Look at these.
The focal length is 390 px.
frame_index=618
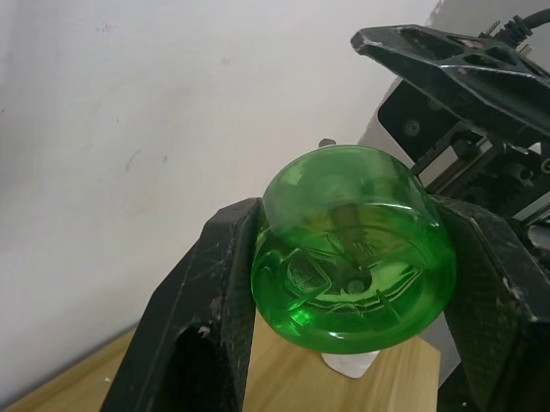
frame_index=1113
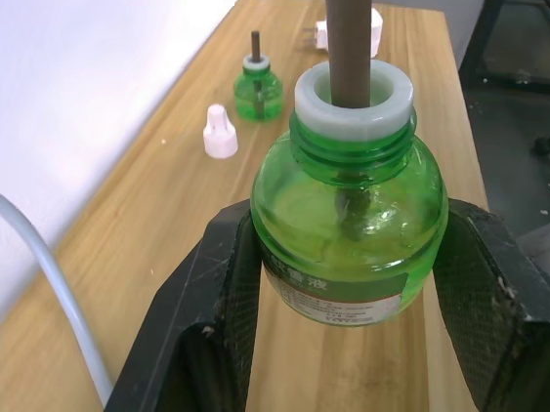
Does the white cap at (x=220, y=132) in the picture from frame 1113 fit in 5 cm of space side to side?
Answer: Yes
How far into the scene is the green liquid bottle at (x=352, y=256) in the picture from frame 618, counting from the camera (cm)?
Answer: It's about 8 cm away.
